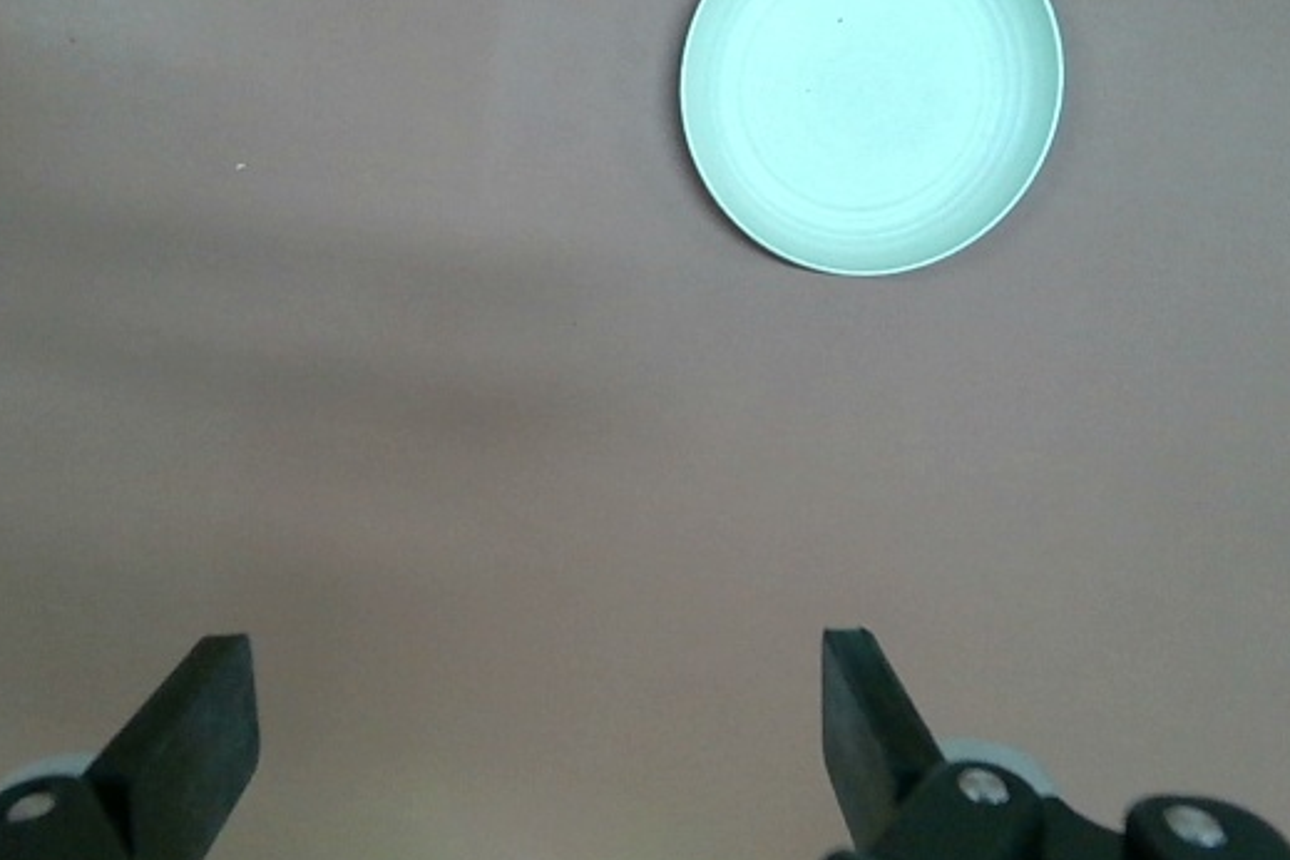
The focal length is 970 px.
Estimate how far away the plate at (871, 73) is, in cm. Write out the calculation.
True span ≈ 22.3 cm
Edges: (682, 82), (1062, 82)
Apparent span = 1062 - 682 = 380 px
Depth = focal length × true span / apparent span = 970 × 22.3 / 380 = 56.9 cm
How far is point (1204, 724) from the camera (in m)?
0.64
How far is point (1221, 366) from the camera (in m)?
0.60
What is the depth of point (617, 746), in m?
0.66
